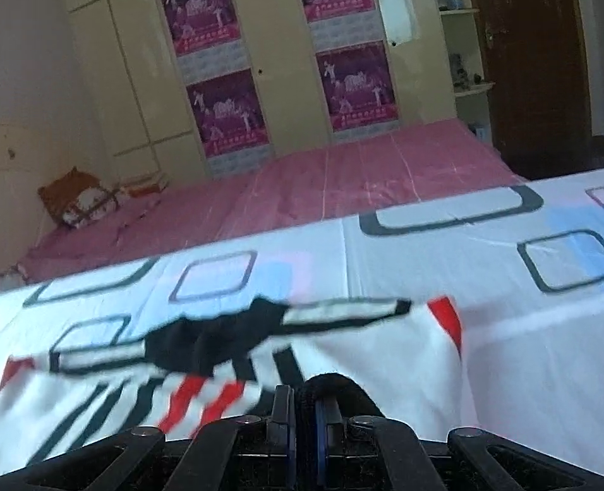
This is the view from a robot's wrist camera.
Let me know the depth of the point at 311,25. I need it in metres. 2.41 meters
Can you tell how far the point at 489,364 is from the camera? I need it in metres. 0.34 meters
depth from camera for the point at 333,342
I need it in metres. 0.40 meters
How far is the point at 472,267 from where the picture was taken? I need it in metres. 0.48 meters
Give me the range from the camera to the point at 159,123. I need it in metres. 2.64 meters
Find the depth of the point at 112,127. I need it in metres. 2.63 meters
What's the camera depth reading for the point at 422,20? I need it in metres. 2.38 meters
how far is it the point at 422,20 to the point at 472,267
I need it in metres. 2.35 meters
